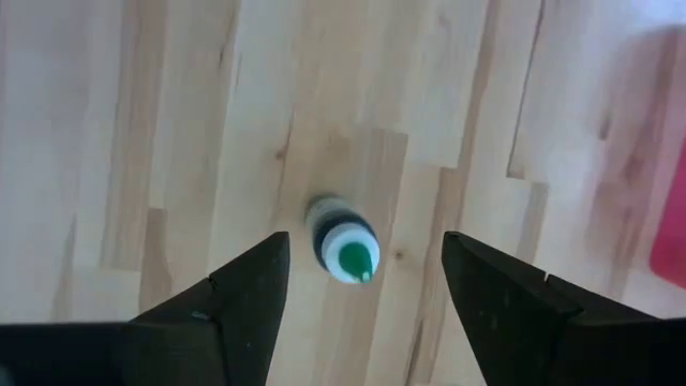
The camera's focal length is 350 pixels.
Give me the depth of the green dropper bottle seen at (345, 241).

168 millimeters

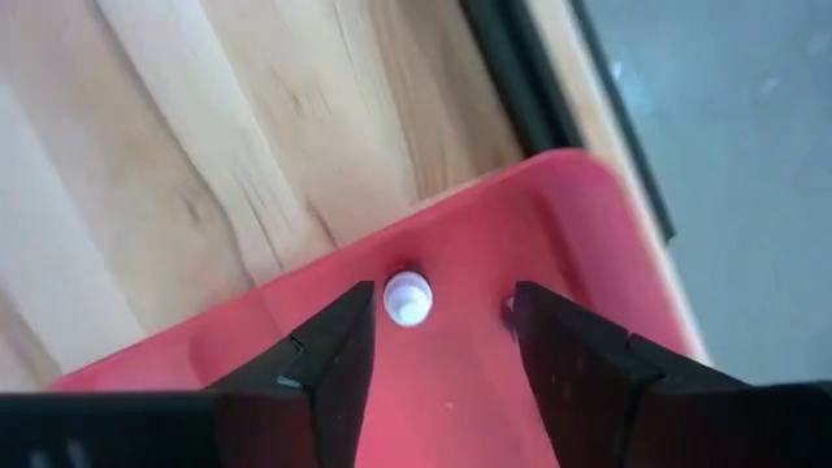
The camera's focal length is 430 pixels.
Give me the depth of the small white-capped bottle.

143 millimeters

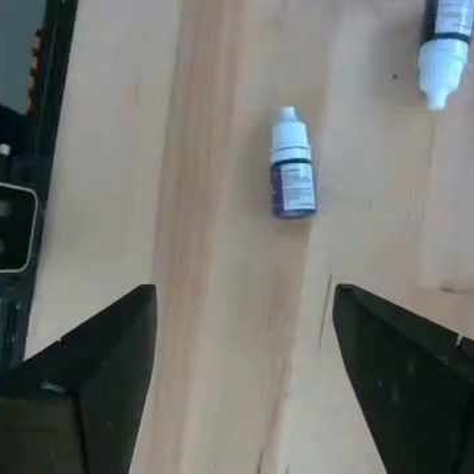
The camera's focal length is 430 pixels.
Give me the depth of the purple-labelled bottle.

179 millimeters

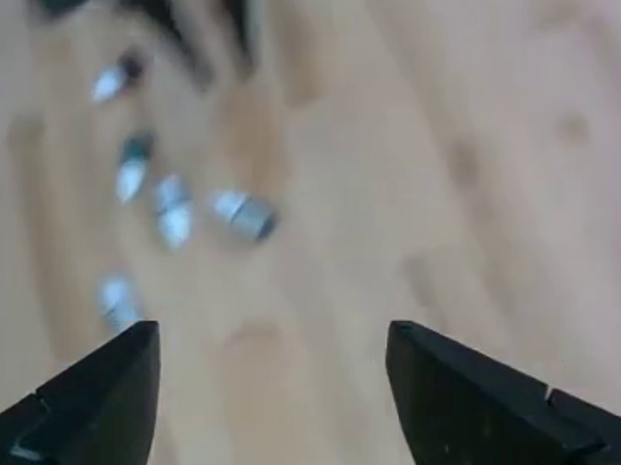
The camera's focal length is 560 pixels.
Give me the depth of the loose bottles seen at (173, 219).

397 millimeters

